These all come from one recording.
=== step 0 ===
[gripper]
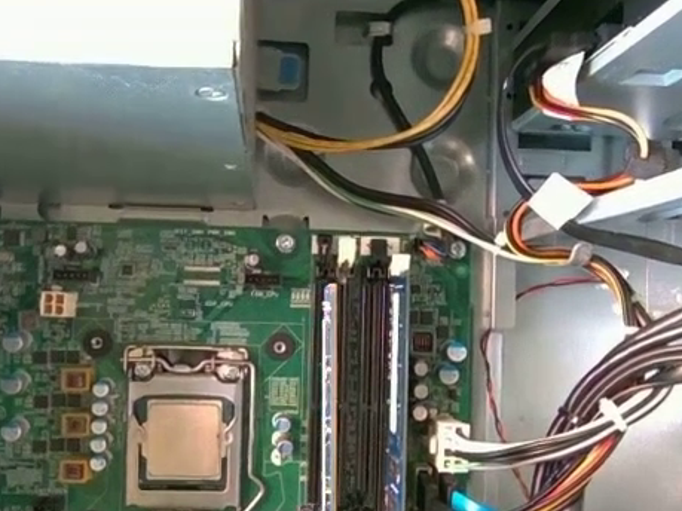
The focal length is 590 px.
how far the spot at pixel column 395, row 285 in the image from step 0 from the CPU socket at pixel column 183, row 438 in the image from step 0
105 mm
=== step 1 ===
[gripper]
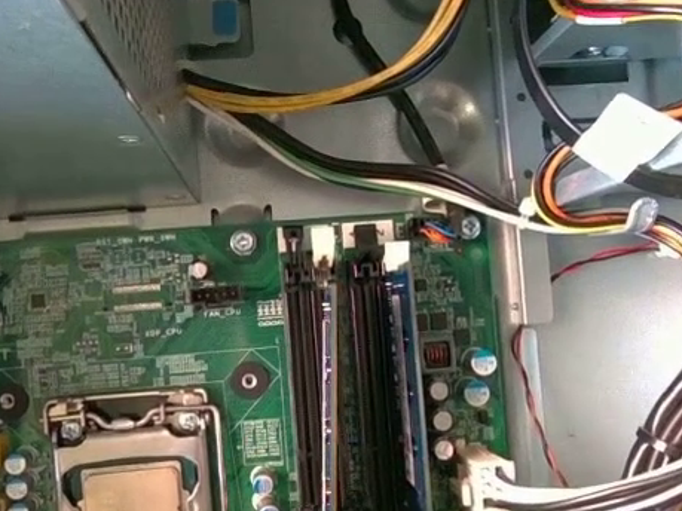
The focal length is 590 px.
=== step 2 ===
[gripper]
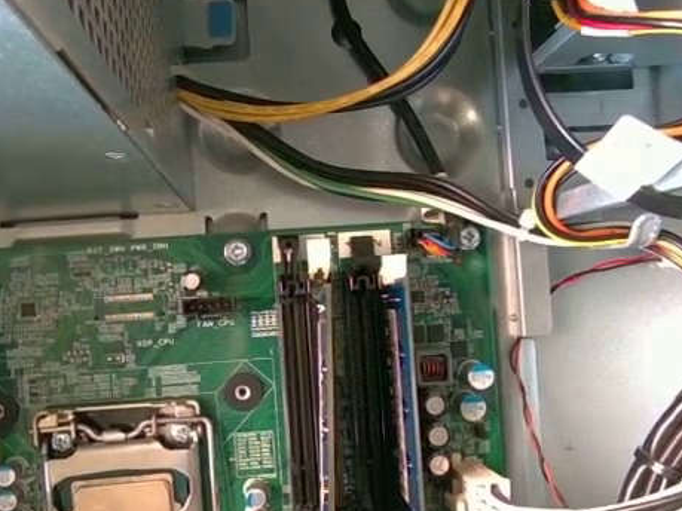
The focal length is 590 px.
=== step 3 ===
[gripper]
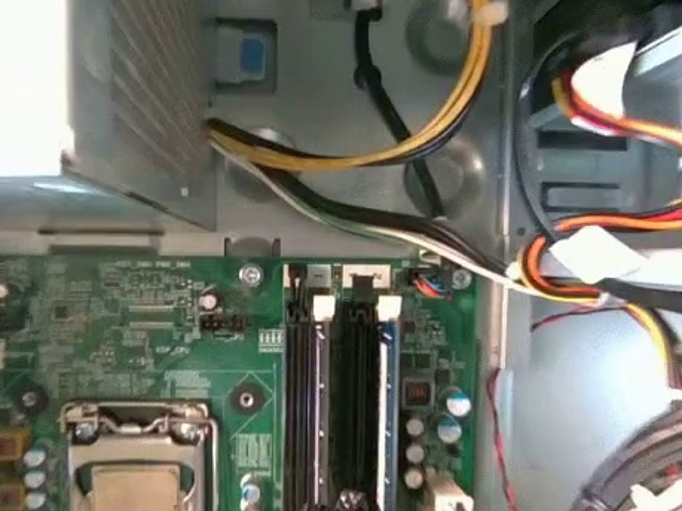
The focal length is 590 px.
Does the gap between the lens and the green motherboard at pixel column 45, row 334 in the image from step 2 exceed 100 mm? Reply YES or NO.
YES
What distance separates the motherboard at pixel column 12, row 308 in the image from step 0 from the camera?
231 mm
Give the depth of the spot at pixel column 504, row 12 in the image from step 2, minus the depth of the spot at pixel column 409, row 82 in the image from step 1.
47 mm
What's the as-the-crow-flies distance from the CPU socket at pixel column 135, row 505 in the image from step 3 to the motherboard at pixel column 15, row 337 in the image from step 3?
71 mm
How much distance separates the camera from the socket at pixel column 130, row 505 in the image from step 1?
168 mm
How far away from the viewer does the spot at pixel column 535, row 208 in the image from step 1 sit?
180 mm
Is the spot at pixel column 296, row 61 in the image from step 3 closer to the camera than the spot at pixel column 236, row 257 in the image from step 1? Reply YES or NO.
NO
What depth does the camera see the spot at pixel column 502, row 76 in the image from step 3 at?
223 mm
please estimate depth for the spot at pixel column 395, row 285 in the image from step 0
232 mm
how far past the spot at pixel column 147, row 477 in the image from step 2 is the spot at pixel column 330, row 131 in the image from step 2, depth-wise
31 mm
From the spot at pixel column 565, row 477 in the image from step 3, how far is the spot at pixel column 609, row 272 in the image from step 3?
124 mm
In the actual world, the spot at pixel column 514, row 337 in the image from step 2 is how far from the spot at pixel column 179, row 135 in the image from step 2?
125 mm
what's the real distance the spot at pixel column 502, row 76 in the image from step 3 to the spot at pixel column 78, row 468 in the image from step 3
204 mm
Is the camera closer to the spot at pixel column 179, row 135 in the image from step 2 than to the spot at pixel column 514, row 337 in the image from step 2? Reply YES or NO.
YES
